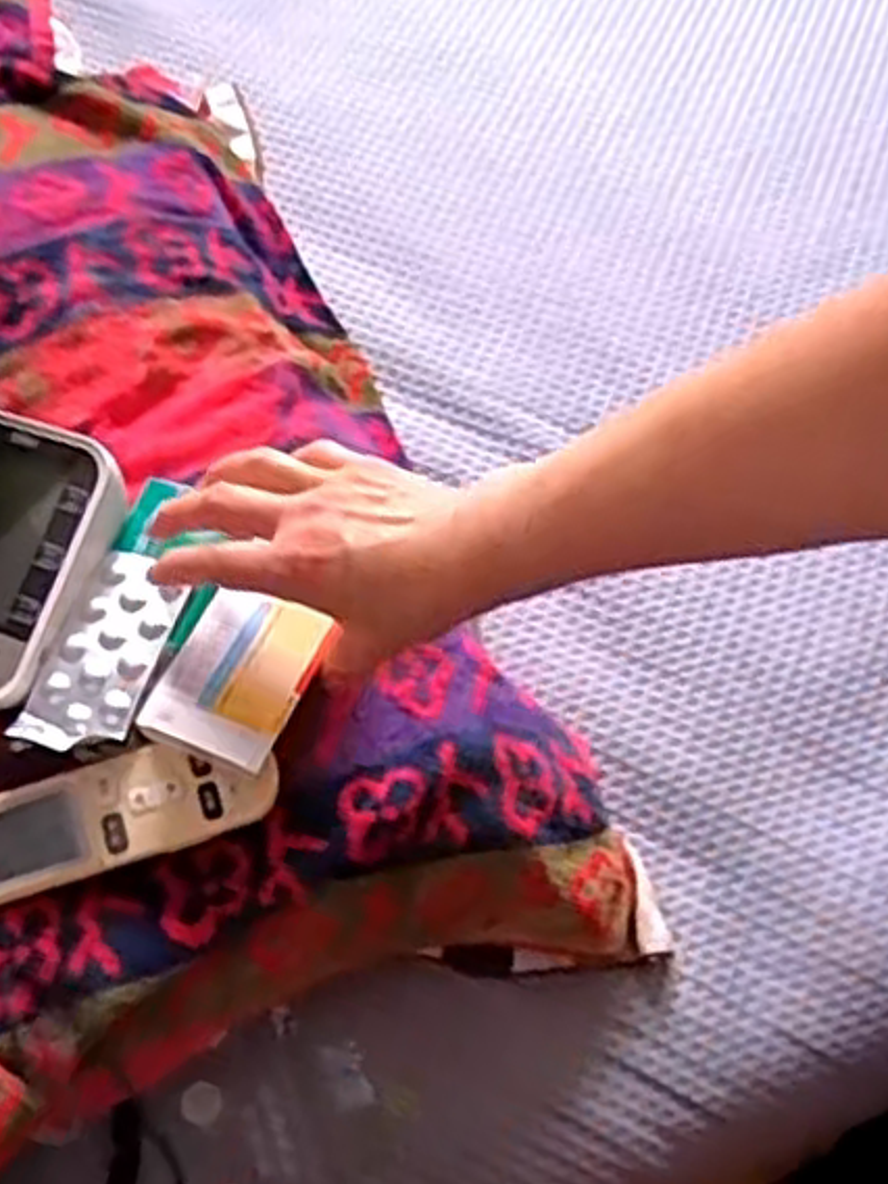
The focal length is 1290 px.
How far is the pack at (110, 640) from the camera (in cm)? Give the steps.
Opposite edges: (154, 557), (43, 749)
Physical size ≈ 11.1 cm
Apparent size = √((154 − 43)² + (749 − 557)²) = 222 px
Depth = focal length × physical size / apparent size = 1290 × 11.1 / 222 = 64.5 cm
